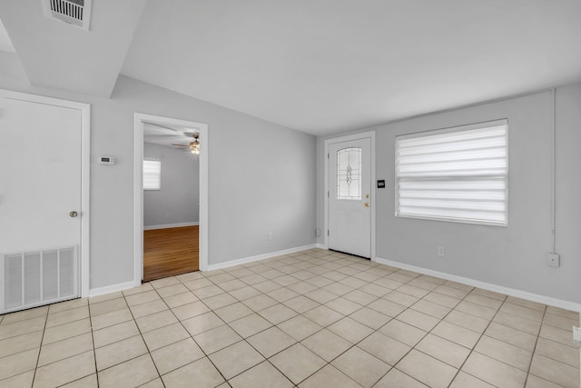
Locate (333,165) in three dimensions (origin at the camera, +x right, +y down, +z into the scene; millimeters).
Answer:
(859, -561, 5148)

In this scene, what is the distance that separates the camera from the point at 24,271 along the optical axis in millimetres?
2650

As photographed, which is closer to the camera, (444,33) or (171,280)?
(444,33)

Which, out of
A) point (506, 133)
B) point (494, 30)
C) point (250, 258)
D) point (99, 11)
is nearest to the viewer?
point (99, 11)

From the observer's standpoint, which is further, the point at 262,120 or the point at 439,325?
the point at 262,120

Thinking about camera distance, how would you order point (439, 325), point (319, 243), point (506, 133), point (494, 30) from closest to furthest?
point (494, 30), point (439, 325), point (506, 133), point (319, 243)

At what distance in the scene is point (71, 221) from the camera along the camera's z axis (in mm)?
2910

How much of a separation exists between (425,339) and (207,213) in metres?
3.09

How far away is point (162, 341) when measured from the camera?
2.14 metres

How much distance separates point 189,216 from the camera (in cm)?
868

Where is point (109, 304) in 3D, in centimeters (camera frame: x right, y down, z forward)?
(-196, 120, 279)

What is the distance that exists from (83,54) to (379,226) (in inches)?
168

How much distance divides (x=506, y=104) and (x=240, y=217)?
3893 mm

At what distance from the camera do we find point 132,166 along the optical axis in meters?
3.28

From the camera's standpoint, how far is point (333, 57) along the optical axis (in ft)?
8.38

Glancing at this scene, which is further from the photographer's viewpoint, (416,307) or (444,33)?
(416,307)

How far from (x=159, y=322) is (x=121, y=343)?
0.37 metres

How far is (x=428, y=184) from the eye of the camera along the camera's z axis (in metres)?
3.77

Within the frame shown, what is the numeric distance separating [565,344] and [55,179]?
5039mm

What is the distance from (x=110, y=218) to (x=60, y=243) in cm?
52

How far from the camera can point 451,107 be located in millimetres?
3434

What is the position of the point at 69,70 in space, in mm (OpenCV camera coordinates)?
(-2032, -1135, 2375)

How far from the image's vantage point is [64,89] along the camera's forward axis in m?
2.83
